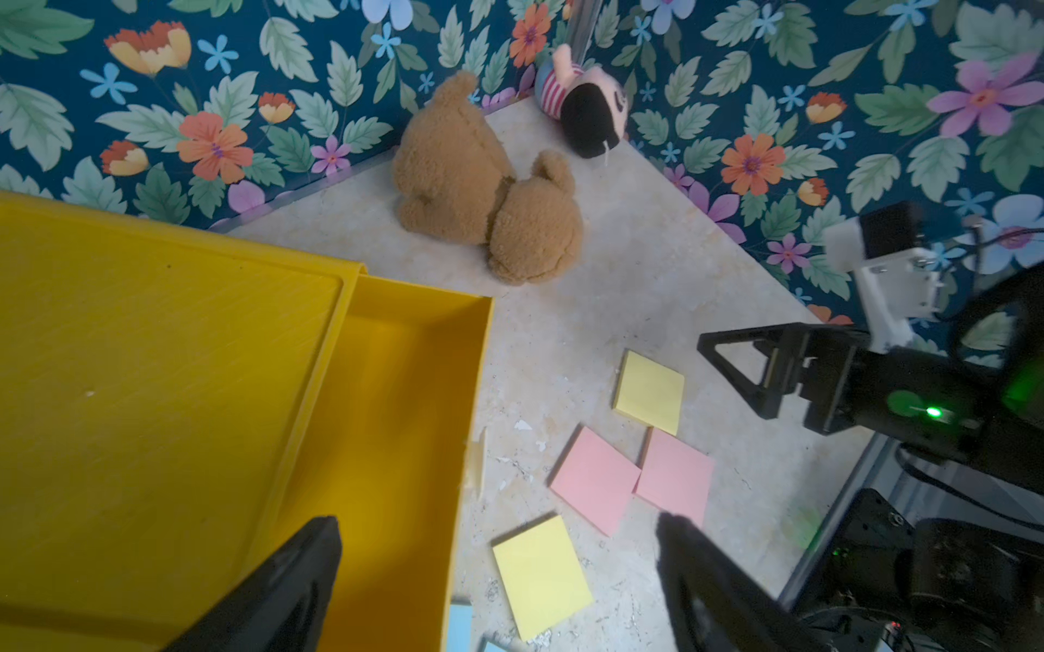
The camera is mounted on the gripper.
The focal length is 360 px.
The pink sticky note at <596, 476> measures 82 mm across.
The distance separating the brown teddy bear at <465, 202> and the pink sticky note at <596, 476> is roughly 323 mm.
